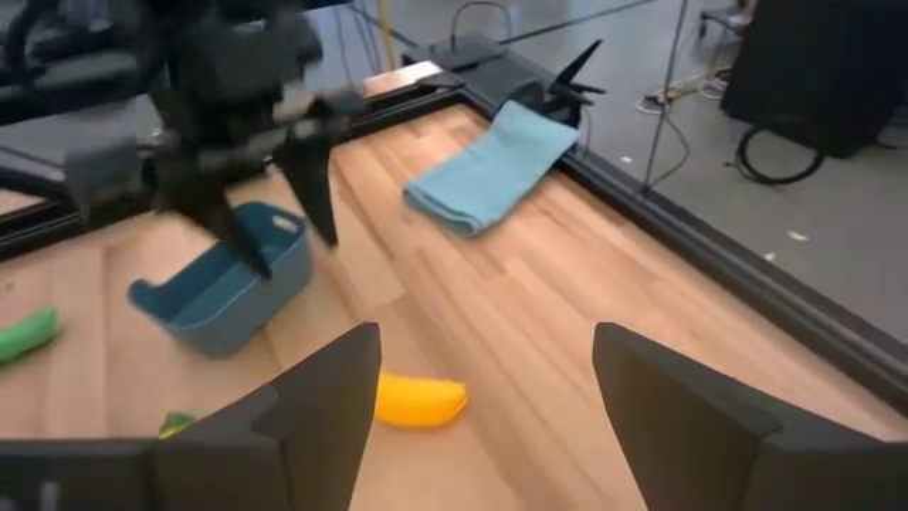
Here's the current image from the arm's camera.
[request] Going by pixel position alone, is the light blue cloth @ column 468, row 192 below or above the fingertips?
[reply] above
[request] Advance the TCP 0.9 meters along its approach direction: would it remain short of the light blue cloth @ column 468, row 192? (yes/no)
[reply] no
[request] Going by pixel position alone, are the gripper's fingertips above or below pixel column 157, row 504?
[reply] above
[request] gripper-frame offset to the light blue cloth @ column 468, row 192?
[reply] 0.011 meters to the right, then 0.061 meters down, then 0.437 meters forward
